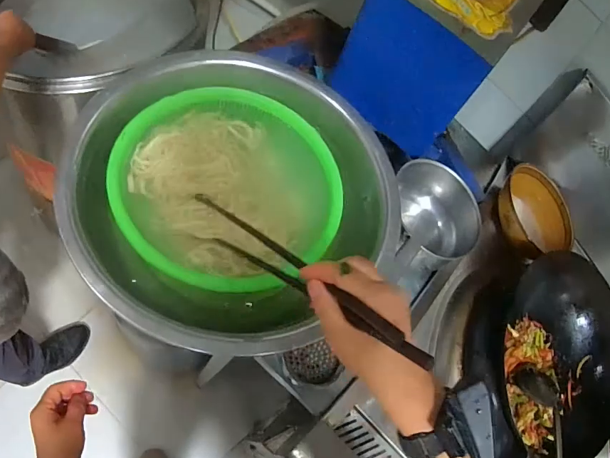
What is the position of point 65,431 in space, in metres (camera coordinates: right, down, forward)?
(-0.227, 0.201, 0.348)

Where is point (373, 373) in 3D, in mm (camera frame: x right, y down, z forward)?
(56, 106, 316)

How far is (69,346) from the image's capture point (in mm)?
1128

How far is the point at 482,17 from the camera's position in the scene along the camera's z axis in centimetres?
48.8

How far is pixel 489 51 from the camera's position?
525 mm

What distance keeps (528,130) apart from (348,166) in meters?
0.531

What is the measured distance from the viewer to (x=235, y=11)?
46.00 inches

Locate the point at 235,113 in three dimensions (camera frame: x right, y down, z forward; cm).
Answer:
(-9.6, -17.0, 62.6)

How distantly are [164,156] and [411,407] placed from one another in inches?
17.29

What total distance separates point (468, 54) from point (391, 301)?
415mm

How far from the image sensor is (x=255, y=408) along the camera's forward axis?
1.209 meters

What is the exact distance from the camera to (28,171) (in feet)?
2.512

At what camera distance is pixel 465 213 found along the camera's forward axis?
0.696m

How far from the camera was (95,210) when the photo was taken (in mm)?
499

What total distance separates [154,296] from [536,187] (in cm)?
81.3

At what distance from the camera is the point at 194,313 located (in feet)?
1.582

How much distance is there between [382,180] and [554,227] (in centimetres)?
54.4
